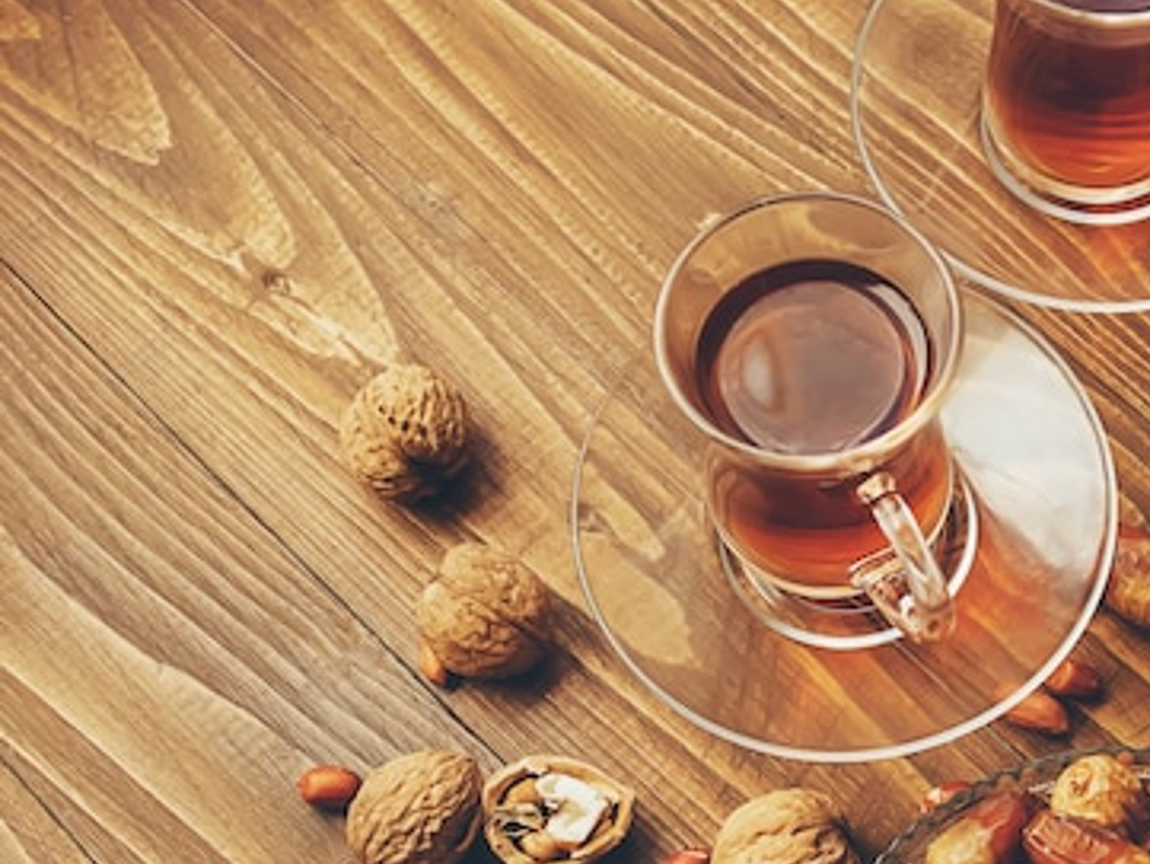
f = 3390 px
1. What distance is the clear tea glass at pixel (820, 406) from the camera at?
0.76 meters.
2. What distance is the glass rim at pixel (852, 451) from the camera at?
0.73 meters.
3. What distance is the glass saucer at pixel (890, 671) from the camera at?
0.81 meters.
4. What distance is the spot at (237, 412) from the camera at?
0.87 meters.
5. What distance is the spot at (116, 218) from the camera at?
0.88 meters.
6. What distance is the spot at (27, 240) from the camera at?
0.88 meters.
